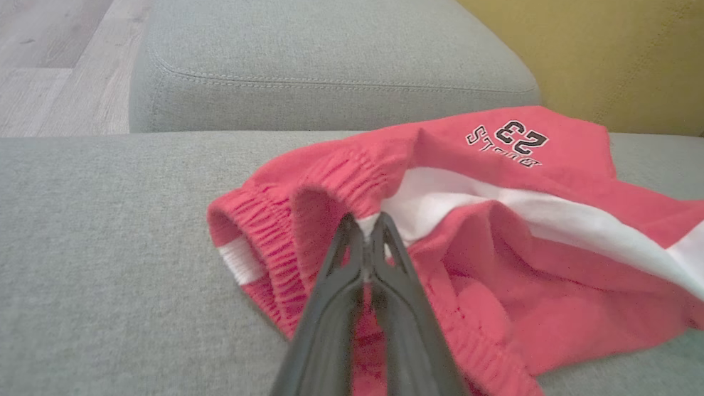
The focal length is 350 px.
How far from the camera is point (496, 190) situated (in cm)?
13.8

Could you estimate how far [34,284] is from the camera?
146mm

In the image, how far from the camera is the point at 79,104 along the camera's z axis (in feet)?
2.64

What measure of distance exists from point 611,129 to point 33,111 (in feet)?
3.73

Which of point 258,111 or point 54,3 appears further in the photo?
point 54,3

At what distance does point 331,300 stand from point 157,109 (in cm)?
37.9

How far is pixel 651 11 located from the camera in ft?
1.34

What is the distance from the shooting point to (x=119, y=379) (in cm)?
12.6

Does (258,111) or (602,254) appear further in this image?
(258,111)

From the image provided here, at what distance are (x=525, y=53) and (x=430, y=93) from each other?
0.913 feet

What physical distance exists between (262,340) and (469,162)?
109 mm

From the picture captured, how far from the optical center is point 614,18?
446 millimetres

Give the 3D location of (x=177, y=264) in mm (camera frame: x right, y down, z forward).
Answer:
(-80, 31, 163)

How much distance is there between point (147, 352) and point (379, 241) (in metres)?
0.11

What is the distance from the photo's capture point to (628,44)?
439 mm

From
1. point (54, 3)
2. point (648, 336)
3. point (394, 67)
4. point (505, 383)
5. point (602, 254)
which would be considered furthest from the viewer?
point (54, 3)

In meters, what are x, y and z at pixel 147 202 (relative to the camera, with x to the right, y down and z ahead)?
(-0.109, 0.003, 0.188)

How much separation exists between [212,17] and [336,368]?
459 mm

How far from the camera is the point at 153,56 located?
37.8 centimetres

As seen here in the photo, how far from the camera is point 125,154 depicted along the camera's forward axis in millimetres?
216

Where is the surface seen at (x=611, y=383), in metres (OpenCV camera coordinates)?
(0.118, 0.085, 0.150)

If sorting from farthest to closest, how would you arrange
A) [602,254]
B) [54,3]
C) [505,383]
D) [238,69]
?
1. [54,3]
2. [238,69]
3. [602,254]
4. [505,383]

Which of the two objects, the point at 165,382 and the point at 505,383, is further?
the point at 165,382
